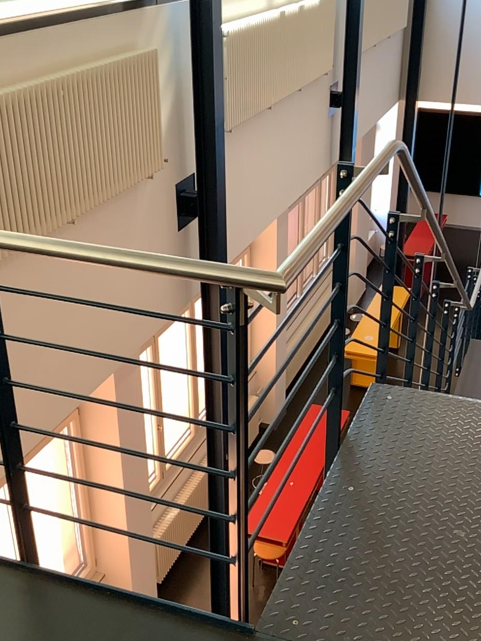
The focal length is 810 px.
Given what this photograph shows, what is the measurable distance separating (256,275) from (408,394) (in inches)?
59.9

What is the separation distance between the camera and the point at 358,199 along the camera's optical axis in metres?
2.57

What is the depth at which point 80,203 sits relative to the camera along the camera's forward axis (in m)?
4.47

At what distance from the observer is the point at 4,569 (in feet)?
7.39

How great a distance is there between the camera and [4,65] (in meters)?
3.82

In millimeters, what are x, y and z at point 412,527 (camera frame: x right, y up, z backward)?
(506, -609, -2364)

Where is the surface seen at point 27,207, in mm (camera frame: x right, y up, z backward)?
(-1028, 548, -3979)

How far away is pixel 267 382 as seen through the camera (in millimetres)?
1895

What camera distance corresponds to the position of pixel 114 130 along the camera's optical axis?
15.6 ft

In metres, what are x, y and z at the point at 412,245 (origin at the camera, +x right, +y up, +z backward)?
(0.82, 0.36, -3.81)

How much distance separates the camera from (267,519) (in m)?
2.16

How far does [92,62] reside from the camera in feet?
14.5

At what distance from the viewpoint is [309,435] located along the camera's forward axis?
2448 mm

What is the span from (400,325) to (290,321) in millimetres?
2492

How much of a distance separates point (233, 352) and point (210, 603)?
0.72 metres
